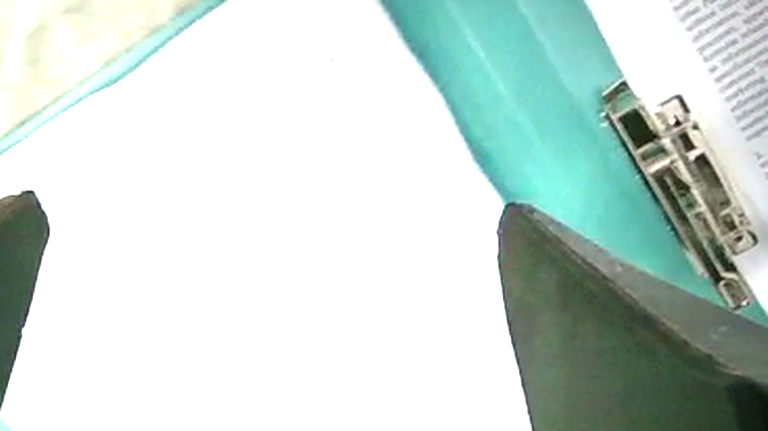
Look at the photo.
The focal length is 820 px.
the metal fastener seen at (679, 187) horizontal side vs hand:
Right.
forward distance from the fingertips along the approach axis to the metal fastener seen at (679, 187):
9cm.
